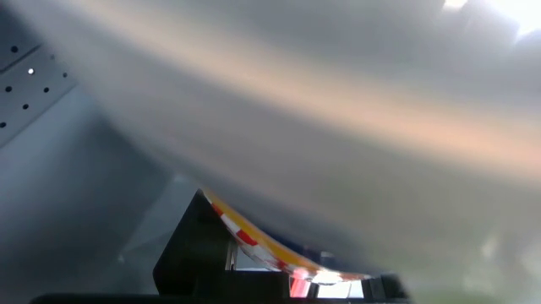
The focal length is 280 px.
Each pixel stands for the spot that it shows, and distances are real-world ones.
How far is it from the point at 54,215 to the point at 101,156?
6.2cm

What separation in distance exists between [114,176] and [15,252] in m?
0.085

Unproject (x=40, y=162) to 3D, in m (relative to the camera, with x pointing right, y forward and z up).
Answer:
(-0.204, 0.242, -0.006)

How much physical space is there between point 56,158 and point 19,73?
0.271 ft

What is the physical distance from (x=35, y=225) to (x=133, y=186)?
74 mm

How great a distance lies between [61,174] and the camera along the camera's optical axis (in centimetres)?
24.0

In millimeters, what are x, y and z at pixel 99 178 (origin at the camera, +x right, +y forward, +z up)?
(-152, 244, -20)

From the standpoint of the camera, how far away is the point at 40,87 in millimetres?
261

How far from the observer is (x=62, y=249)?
0.210m

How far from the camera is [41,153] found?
0.811 ft

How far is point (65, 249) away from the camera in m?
0.211

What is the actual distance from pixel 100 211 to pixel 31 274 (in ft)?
0.193

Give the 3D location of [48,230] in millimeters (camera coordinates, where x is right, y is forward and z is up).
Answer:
(-174, 214, -58)

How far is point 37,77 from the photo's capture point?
258 millimetres

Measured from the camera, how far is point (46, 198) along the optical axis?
22.7 centimetres

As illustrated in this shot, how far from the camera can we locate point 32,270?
19.9 cm

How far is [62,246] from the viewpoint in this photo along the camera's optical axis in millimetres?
211

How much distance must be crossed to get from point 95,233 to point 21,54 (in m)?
0.174
